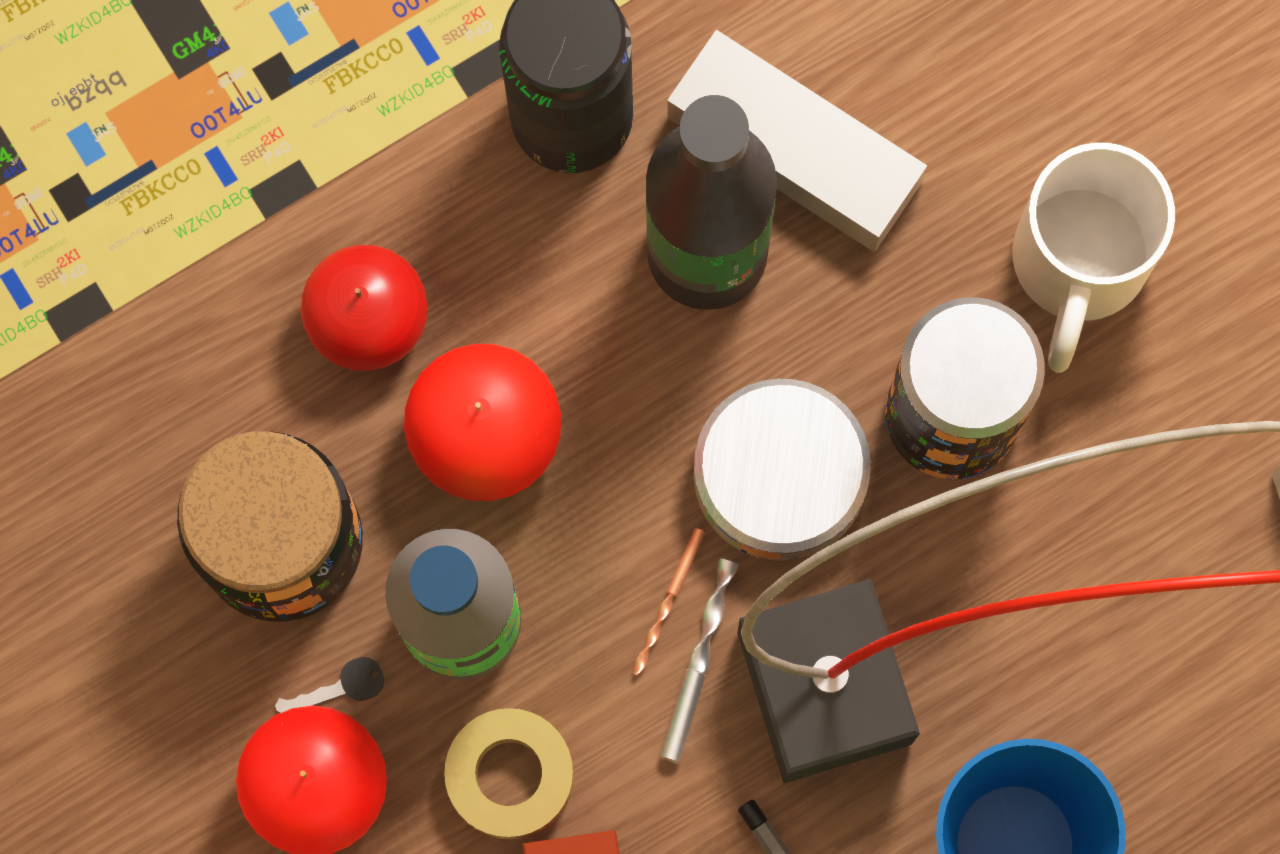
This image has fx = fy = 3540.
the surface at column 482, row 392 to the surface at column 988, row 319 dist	0.24 m
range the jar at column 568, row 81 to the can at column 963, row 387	0.23 m
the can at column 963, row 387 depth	1.61 m
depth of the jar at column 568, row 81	1.62 m
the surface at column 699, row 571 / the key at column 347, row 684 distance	0.18 m
